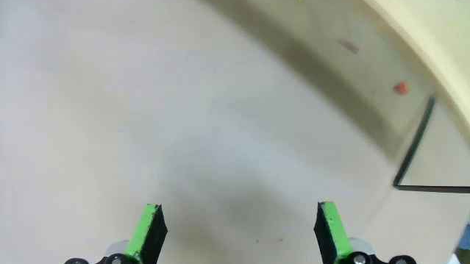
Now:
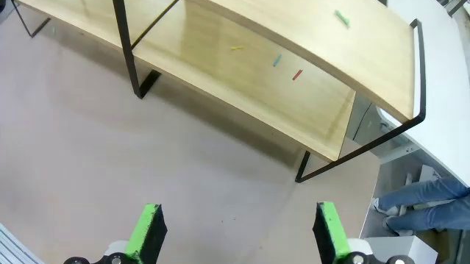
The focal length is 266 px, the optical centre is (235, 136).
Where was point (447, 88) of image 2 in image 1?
out of view
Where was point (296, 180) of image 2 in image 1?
[395, 184]
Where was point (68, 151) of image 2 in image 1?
[11, 67]
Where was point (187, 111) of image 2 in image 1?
[228, 16]
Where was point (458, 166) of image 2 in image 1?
out of view
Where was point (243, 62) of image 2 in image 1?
out of view
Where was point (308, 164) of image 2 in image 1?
[414, 158]
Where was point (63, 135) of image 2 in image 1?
[12, 41]
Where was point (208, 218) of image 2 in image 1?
[230, 229]
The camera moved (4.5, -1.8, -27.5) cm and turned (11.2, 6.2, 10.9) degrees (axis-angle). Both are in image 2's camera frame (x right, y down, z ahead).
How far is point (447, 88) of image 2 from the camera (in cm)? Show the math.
Same point in image 1: out of view, so can't triangulate
Depth by eye ≈ 84.5 cm
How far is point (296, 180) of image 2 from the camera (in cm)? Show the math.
Same point in image 1: (395, 184)
Lens distortion: too large to triangulate
Depth by eye ≈ 56.4 cm
